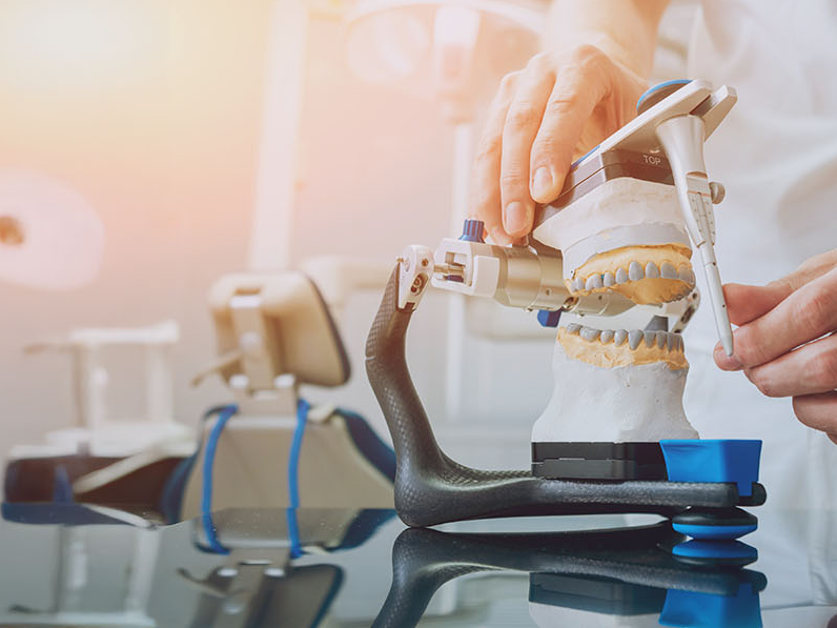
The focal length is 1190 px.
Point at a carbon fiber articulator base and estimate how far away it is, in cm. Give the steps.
Position in the image: (495, 488)
Endpoints: (367, 381), (755, 505)
Apparent span = sqrt((755 - 367)^2 + (505 - 381)^2) = 407 px
Actual span ≈ 19.3 cm
Depth = focal length * actual span / apparent span = 1190 * 19.3 / 407 = 56.4 cm
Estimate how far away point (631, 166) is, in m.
0.508
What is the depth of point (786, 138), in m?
0.861
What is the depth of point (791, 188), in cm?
83.4
